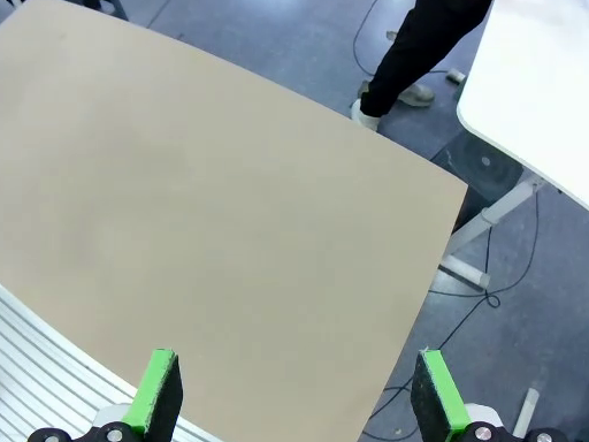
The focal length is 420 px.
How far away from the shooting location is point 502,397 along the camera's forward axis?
1.456m

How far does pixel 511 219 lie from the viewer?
5.726 feet

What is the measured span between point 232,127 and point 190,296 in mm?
315

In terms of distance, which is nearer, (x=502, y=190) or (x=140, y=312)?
(x=140, y=312)

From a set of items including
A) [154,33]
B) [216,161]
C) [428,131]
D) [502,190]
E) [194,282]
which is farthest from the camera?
[428,131]

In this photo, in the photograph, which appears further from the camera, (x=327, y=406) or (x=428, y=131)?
(x=428, y=131)

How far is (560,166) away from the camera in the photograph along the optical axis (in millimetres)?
810

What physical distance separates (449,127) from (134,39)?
1.534m

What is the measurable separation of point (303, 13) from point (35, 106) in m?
1.705

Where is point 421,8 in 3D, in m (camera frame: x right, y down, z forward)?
(0.387, -0.658, 1.131)

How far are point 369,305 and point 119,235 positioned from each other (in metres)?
0.429

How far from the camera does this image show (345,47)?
1997 mm

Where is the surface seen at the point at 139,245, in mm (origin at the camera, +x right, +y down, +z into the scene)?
(-254, 39, 652)

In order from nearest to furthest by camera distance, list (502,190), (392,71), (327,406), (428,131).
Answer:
(327,406) < (502,190) < (392,71) < (428,131)

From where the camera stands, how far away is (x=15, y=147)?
697 millimetres

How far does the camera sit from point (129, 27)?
825 mm

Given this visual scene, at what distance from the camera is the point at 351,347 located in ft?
2.055

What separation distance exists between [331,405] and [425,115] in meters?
1.626

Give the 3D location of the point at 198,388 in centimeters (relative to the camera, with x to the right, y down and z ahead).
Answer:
(-14.6, 25.1, 58.2)

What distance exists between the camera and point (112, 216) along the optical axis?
666 millimetres

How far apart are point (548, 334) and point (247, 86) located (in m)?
1.630

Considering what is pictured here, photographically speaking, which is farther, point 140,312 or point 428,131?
point 428,131

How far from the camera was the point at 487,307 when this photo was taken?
1.590 m
